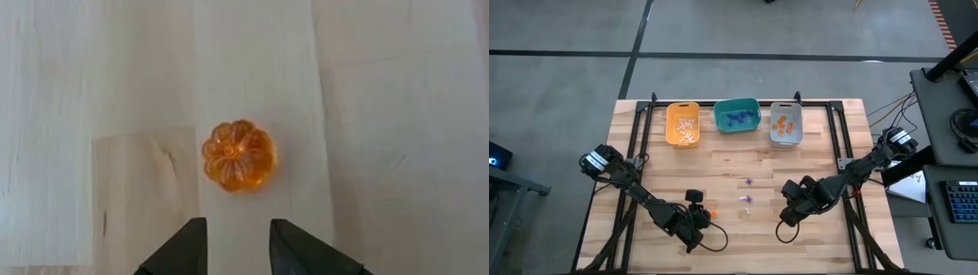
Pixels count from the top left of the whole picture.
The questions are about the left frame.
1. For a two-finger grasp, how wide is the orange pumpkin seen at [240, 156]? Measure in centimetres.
2.4 centimetres, roughly.
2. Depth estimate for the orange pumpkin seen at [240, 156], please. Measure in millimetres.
It's roughly 124 millimetres from the lens.
